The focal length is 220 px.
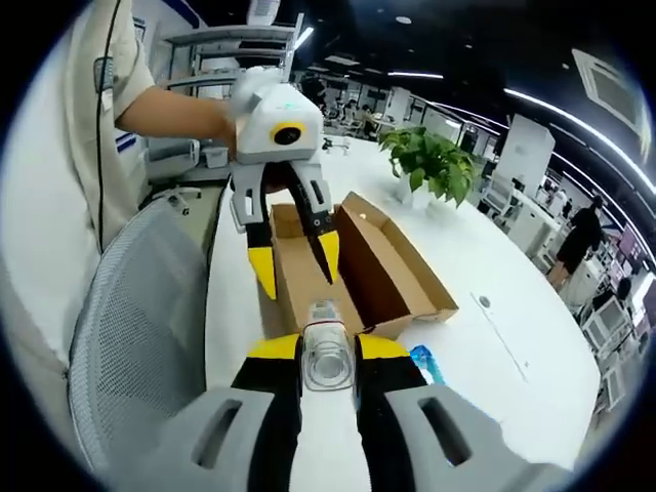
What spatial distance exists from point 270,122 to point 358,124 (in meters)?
6.362

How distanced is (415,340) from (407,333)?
0.021m

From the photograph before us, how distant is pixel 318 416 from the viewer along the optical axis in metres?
0.212

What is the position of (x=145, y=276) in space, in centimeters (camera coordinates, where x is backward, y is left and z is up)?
(-21.5, 25.3, -4.7)

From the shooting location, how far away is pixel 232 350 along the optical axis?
0.863ft

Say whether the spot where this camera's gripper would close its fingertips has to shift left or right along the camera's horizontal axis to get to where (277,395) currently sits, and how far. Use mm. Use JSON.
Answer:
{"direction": "left", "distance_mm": 28}

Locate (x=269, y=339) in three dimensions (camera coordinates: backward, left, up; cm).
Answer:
(-29.2, 8.9, -14.6)

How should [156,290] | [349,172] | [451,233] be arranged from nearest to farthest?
[156,290], [451,233], [349,172]

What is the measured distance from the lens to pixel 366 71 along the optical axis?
4.918m

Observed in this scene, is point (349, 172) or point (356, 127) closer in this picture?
point (349, 172)

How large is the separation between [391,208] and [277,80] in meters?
0.632

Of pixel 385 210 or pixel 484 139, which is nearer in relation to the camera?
pixel 385 210

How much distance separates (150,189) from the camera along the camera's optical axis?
1.670 meters

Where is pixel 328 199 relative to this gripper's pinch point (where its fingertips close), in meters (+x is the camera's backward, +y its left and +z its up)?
(-0.083, 0.011, 0.098)

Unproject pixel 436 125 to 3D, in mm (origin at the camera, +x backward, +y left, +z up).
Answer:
(-5039, -3120, 3393)

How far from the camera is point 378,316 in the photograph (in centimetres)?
32.7

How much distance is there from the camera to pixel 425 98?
4.831 m

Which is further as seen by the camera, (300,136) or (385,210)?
(385,210)

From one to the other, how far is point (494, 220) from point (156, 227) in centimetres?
370.4

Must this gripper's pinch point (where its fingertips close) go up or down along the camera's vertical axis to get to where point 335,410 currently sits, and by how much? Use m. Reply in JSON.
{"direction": "down", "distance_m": 0.168}

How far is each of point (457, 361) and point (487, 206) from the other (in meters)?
3.501

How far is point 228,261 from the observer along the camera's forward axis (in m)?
0.396

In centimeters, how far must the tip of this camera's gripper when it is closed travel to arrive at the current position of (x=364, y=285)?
25.1

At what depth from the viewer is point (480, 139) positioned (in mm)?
4325

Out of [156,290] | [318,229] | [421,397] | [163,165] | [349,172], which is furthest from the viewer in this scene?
[163,165]

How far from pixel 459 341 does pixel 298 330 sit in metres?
0.324

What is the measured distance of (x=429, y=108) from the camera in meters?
4.915
